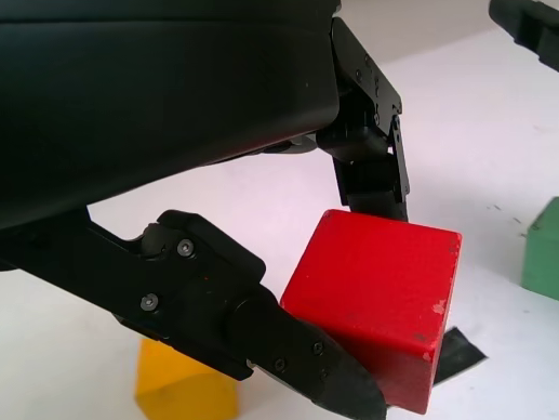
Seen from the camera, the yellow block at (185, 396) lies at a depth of 22.5 centimeters.
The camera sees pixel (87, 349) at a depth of 30.7 centimeters.
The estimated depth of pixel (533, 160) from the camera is 34.5 centimeters.
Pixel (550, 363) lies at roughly 21.5 centimeters from the camera.
